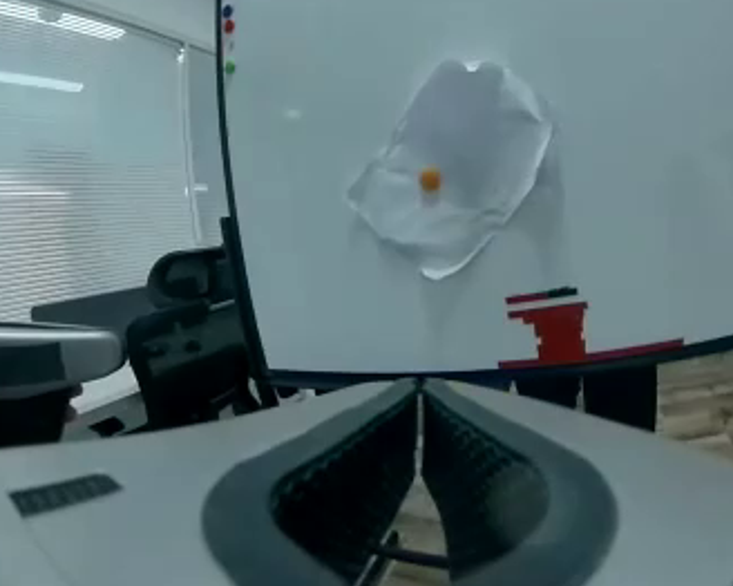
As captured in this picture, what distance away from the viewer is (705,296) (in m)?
0.301

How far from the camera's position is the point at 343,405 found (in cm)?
9.9

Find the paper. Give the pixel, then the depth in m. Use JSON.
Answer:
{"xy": [454, 164], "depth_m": 0.419}

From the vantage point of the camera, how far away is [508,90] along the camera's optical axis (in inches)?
13.73

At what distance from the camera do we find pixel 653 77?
26.3cm

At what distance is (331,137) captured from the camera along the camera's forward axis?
1.662ft

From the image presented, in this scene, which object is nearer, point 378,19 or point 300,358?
point 378,19

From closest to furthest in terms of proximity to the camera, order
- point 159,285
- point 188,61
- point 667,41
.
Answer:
point 667,41 → point 159,285 → point 188,61

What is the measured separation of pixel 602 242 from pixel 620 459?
38.7 cm

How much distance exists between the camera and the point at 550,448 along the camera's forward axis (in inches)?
2.66

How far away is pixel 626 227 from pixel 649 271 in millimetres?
64

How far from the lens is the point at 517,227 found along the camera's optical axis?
0.400 metres

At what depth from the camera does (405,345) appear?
20.65 inches

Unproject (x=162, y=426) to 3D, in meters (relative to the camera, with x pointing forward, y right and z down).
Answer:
(0.972, -0.616, 0.418)

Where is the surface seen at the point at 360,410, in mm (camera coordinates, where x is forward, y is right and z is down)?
(97, -2, 33)

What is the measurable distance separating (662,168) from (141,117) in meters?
2.255

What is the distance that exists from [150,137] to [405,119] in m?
1.880

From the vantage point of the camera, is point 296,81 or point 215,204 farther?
point 215,204
